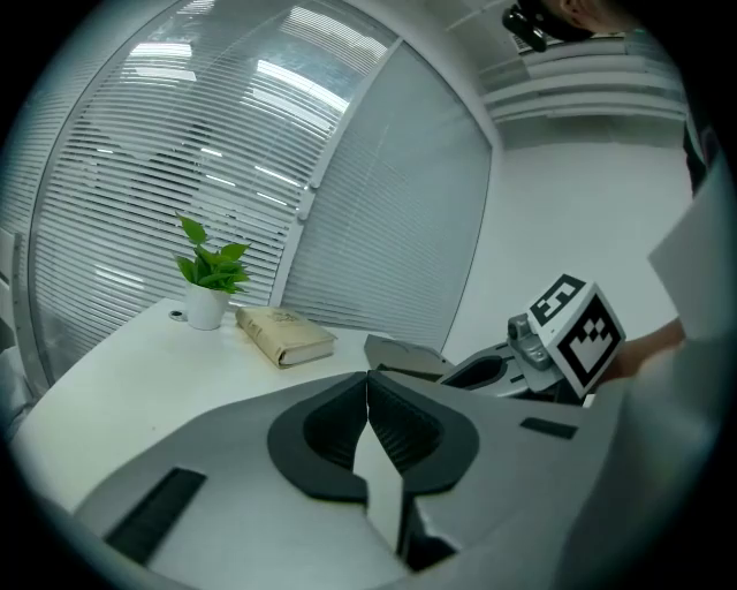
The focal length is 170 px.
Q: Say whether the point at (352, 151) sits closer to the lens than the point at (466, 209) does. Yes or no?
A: Yes
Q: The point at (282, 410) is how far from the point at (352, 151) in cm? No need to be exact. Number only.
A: 70
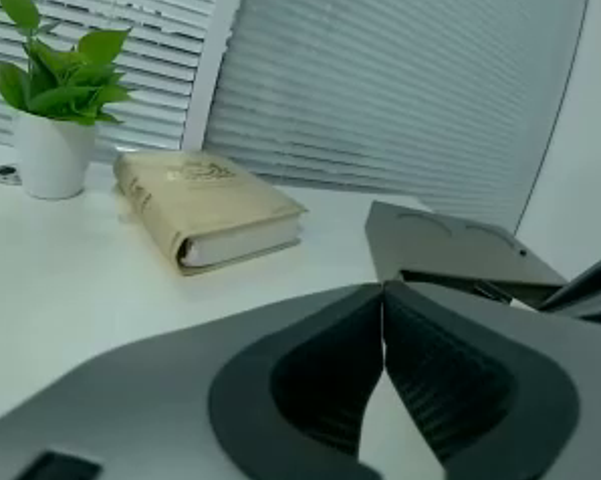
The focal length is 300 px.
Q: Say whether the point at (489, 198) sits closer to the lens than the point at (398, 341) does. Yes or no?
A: No
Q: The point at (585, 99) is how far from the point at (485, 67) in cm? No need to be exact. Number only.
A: 53
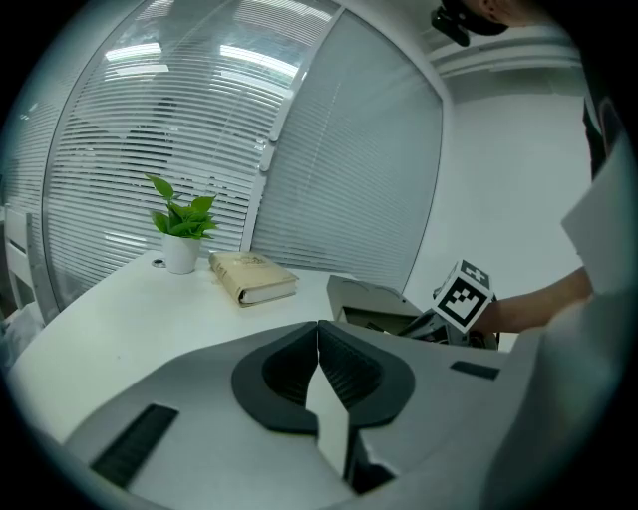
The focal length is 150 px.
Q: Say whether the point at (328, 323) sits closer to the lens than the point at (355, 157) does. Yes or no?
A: Yes
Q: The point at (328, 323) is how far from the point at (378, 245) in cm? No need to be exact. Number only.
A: 74
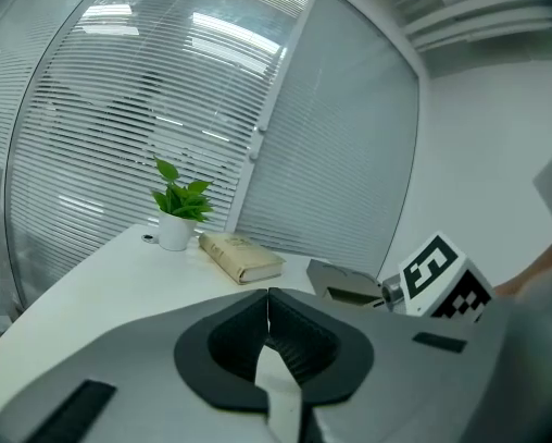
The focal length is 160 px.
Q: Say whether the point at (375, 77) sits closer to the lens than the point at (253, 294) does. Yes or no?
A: No
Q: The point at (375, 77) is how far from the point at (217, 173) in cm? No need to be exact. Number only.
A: 105
